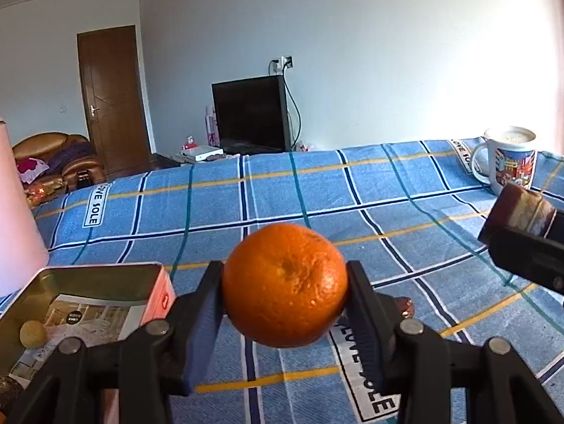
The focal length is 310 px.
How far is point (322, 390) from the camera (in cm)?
16.3
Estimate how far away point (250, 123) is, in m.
1.888
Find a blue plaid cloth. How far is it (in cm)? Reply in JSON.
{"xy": [274, 423], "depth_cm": 14.1}
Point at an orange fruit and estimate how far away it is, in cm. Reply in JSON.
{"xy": [286, 283], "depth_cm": 9.2}
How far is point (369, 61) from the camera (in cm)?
133.0
